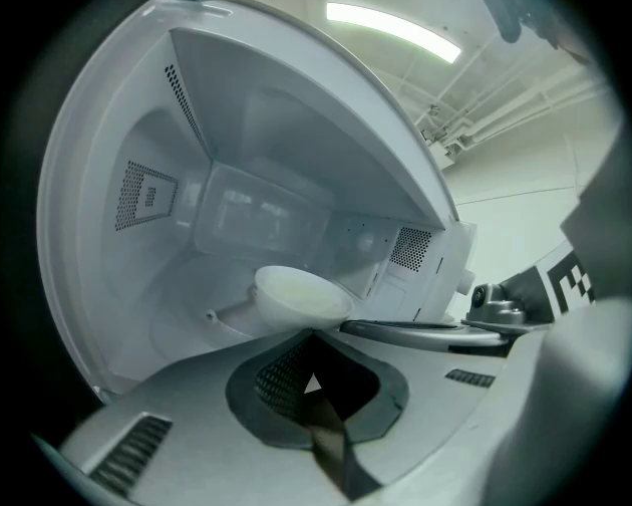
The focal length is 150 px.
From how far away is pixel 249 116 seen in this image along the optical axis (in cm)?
8.5

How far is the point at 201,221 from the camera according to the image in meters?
0.24

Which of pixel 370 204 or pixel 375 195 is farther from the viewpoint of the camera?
pixel 370 204

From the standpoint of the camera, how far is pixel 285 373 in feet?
0.23

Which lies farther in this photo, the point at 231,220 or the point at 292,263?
the point at 292,263

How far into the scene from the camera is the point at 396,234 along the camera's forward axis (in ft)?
0.69

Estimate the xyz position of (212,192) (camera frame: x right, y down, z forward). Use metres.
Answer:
(-0.191, -0.112, 0.236)

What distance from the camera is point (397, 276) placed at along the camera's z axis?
19.8cm

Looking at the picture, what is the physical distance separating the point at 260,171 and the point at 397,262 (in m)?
0.27

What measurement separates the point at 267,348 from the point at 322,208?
31.8cm

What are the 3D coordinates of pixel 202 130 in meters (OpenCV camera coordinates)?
(-0.116, -0.125, 0.106)

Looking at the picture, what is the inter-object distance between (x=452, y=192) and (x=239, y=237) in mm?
3204

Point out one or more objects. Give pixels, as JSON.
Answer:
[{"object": "white bowl", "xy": [299, 295]}]

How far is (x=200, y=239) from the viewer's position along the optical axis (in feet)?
0.82

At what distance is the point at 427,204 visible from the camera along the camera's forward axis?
0.12 metres

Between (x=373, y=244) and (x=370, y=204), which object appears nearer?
(x=370, y=204)

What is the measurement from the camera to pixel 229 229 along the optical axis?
0.28 meters

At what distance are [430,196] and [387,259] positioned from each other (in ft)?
0.40
